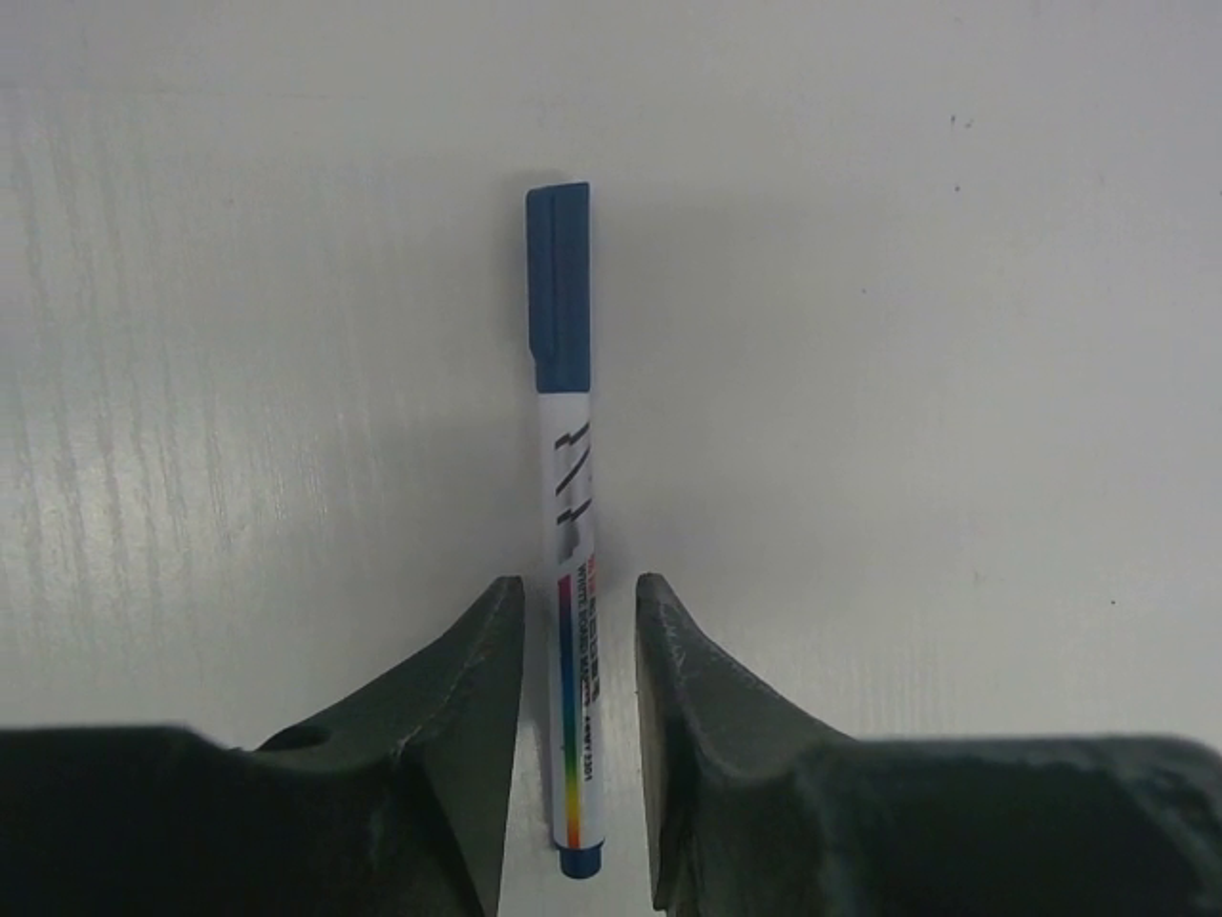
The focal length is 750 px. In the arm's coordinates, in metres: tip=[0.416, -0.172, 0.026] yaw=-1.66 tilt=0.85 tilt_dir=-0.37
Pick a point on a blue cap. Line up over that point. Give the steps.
Blue cap: at (558, 209)
Spot straight below the gripper: (579, 590)
Gap right in the picture: about -0.007 m
Gap up in the picture: about 0.073 m
Picture right, in the arm's axes = (cos(yaw), sin(yaw)) = (cos(-1.66), sin(-1.66)) = (-0.089, -0.996)
Picture up, in the arm's axes = (-sin(yaw), cos(yaw)) = (0.996, -0.089)
Move = gap right * picture right + gap up * picture up = -0.007 * (-0.089, -0.996) + 0.073 * (0.996, -0.089) = (0.073, 0.000) m
Target = tip + move = (0.416, -0.172) + (0.073, 0.000) = (0.489, -0.172) m
Distance to move = sqrt(0.073^2 + 0.000^2) = 0.073 m
Lined up already (within 0.02 m)? 0.073 >= 0.02, so no
